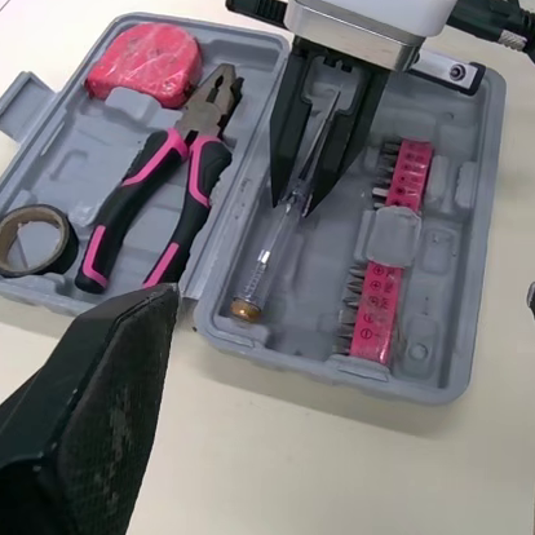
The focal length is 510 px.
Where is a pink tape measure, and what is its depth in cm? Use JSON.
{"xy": [142, 60], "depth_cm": 30.3}
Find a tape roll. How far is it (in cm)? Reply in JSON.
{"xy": [32, 239], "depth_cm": 25.2}
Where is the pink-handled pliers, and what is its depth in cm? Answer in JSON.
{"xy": [140, 189], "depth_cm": 26.0}
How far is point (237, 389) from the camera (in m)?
0.22
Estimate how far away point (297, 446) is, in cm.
21.1
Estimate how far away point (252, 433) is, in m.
0.21
